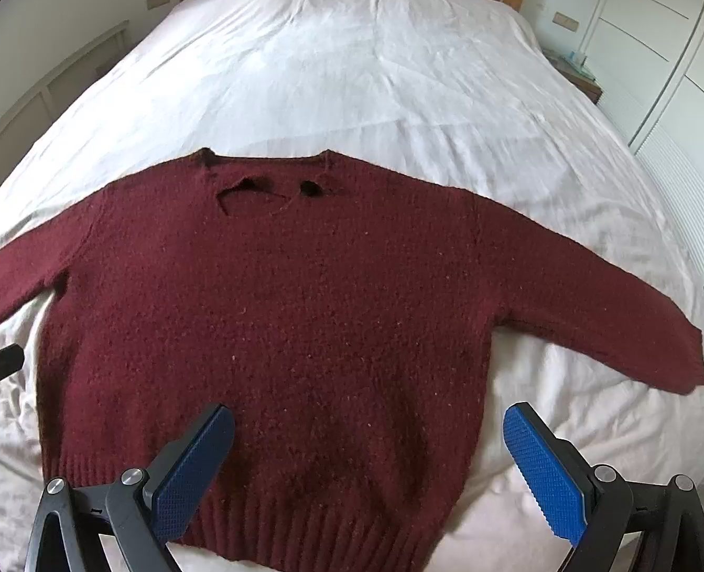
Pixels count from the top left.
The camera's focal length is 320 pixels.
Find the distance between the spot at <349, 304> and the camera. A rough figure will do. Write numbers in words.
Twenty-nine centimetres.

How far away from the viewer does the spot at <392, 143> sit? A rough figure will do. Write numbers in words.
Forty-two centimetres.

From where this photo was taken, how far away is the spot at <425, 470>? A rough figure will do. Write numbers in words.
Twenty-two centimetres.

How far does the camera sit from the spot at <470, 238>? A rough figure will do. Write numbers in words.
Thirty-two centimetres.

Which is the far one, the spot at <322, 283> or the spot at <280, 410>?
The spot at <322, 283>.

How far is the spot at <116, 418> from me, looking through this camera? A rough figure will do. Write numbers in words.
Twenty-two centimetres.

